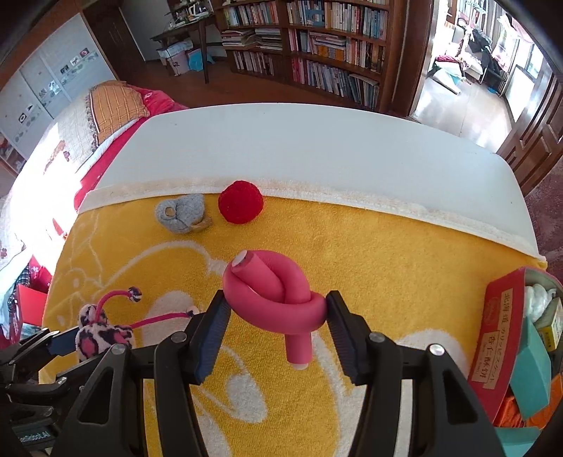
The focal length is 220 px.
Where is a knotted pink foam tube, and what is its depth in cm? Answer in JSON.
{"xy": [274, 299], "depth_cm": 11.1}
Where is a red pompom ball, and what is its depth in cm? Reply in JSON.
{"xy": [240, 202], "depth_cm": 19.0}
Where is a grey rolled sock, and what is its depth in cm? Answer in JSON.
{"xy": [181, 213], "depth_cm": 18.9}
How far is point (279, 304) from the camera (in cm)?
10.3
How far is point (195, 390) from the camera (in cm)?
14.9
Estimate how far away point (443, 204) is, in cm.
19.5
